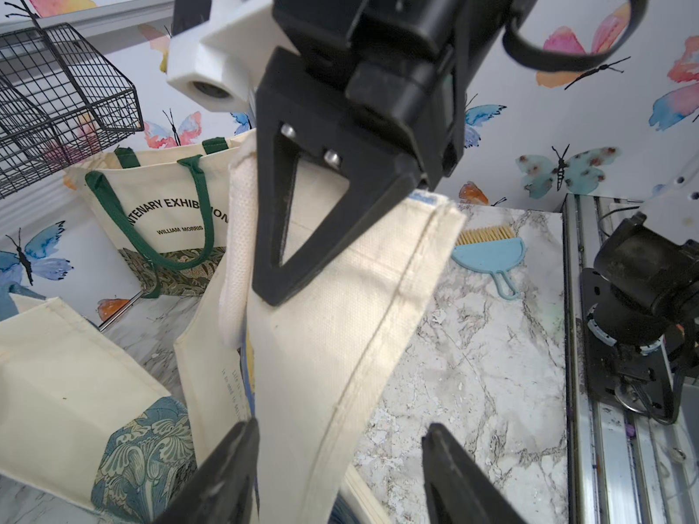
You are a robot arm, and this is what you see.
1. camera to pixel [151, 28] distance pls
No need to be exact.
~21in
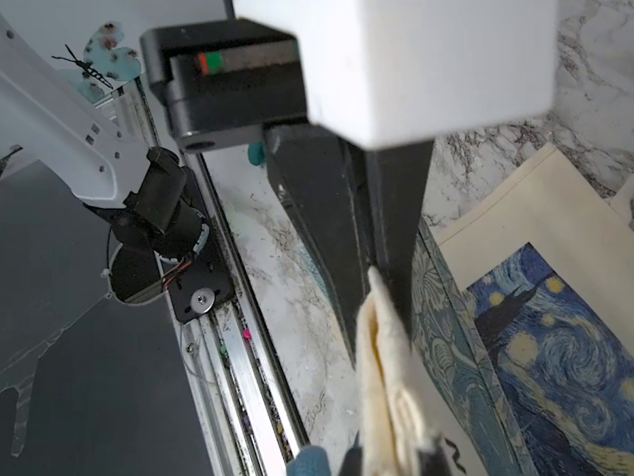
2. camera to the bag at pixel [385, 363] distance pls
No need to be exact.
~4in
